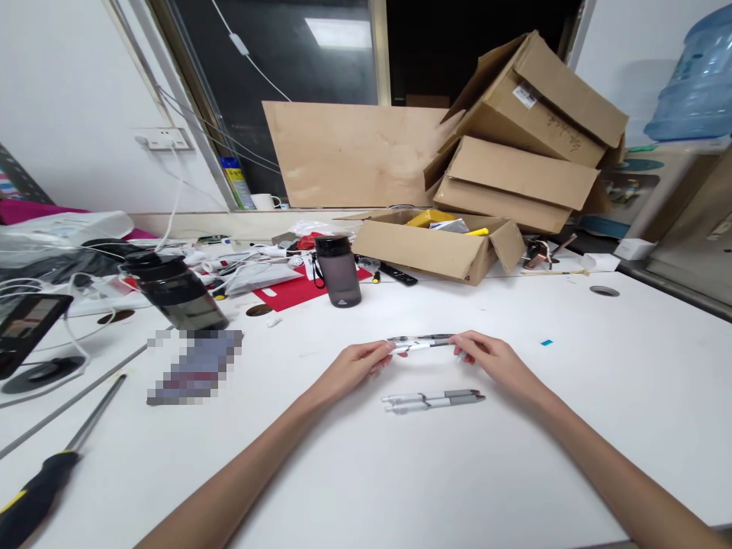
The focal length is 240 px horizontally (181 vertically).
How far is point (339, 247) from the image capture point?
509mm

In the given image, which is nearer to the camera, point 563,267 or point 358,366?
point 358,366

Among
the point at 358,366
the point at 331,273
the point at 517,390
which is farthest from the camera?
the point at 331,273

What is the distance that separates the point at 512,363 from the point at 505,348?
0.088ft

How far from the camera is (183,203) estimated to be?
115.1 centimetres

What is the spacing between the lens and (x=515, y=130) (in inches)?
23.71

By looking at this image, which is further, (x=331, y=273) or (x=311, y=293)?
(x=311, y=293)

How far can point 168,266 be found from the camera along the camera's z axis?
1.599 ft

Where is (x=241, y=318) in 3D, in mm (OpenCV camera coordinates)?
(-269, 132, 619)

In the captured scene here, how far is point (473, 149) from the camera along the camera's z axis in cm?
68.1

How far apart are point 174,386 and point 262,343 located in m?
0.133

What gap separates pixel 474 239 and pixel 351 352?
1.420 ft

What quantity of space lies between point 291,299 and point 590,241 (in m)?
1.202

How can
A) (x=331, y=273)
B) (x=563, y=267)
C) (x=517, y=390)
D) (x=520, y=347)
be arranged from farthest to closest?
(x=563, y=267), (x=331, y=273), (x=520, y=347), (x=517, y=390)

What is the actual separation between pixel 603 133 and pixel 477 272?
2.250ft

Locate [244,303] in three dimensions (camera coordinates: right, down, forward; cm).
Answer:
(-29.7, 9.5, 69.8)

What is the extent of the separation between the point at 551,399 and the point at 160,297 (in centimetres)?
63.6

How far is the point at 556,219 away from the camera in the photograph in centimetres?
66.4

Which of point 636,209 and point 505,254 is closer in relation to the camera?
point 505,254

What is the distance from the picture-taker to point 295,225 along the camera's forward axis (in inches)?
42.72

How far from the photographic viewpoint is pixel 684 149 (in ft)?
1.623

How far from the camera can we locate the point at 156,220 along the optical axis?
1.315 meters

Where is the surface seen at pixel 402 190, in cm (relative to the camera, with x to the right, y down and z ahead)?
(17.6, -51.9, 108.7)
